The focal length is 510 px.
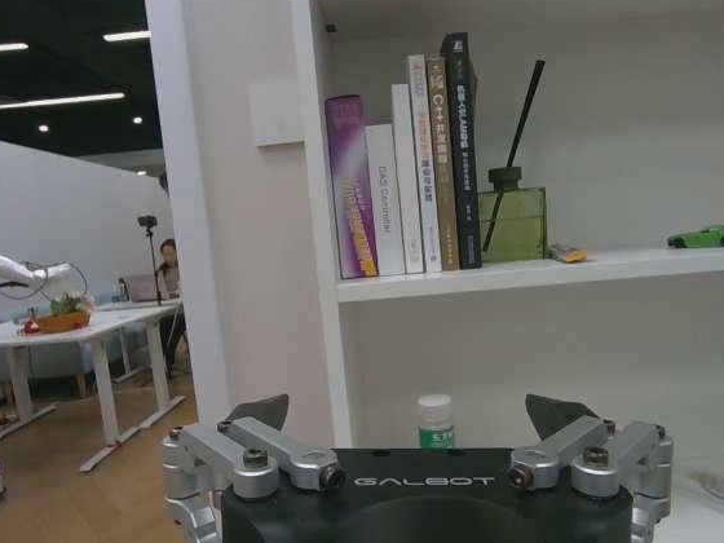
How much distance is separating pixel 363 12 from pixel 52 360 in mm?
4353

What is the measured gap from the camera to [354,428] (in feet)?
1.936

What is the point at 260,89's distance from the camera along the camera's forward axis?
756mm

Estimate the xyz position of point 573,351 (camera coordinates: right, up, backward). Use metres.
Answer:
(0.325, -0.122, -0.763)

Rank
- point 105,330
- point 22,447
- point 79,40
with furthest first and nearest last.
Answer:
point 79,40, point 22,447, point 105,330

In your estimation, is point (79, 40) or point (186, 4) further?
point (79, 40)

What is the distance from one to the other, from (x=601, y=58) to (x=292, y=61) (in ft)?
1.466

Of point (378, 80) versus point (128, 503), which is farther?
point (128, 503)

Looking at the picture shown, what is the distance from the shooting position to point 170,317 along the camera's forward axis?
4.455 meters

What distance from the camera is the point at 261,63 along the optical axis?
75.8cm

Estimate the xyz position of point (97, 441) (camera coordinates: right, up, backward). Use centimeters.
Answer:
(-163.3, -105.3, -316.0)

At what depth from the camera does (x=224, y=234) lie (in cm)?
78.5

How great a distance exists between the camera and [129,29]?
556.3 cm

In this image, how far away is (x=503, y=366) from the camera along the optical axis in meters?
0.771

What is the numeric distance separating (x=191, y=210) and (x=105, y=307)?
149.99 inches

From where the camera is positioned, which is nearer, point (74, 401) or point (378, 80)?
point (378, 80)

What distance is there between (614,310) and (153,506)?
2296 mm

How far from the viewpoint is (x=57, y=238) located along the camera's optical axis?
4734mm

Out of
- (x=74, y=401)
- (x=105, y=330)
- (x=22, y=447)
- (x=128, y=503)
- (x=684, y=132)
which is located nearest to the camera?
(x=684, y=132)

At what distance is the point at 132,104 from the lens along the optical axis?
5.918m

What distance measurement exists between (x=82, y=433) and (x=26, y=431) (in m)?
0.483

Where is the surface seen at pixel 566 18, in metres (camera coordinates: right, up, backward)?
(0.286, 0.353, -0.705)

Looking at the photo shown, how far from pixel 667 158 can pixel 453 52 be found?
0.400 metres
